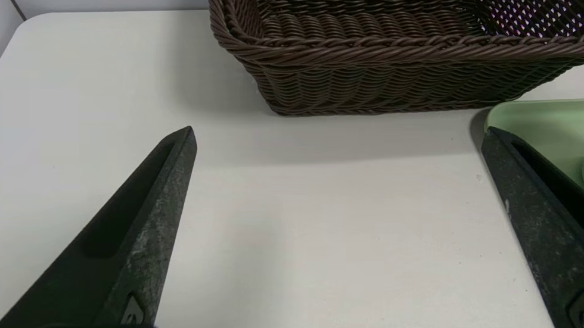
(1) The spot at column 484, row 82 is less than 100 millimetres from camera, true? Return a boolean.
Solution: False
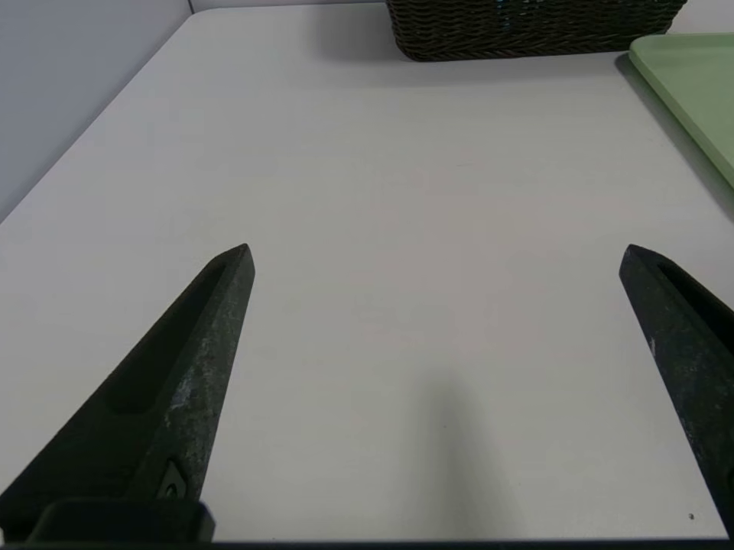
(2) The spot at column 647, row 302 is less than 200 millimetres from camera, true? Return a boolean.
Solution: True
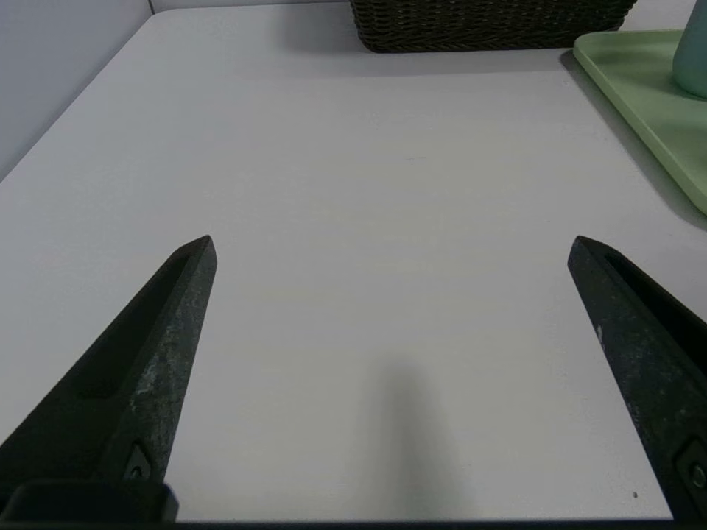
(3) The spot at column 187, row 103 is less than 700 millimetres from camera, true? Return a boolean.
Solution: True
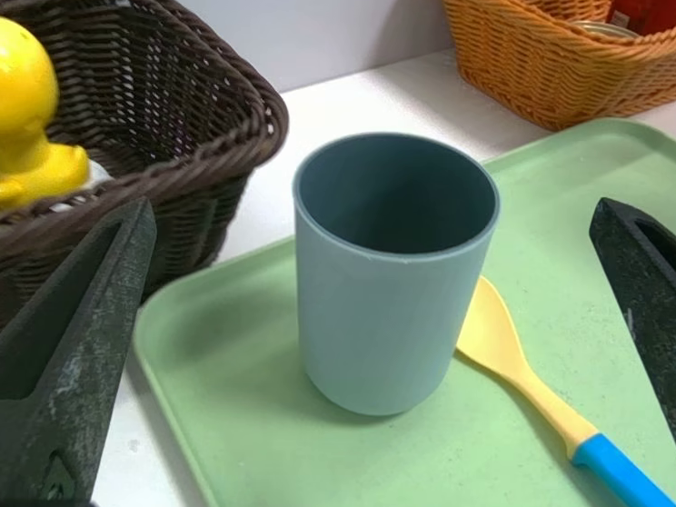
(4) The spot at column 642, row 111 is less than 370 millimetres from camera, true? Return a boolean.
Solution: False
